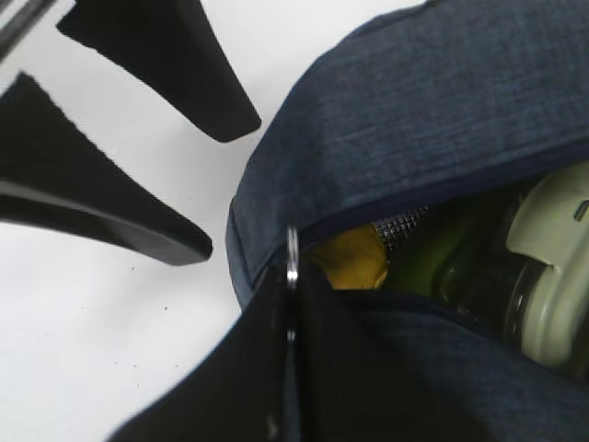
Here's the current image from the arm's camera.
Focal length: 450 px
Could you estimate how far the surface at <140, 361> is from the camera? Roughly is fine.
25 cm

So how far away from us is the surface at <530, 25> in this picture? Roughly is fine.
12 cm

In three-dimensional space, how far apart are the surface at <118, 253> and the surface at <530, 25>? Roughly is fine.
24 cm

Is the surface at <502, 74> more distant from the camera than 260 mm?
no

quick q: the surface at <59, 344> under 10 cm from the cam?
no

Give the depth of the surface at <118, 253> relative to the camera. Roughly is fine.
28 cm

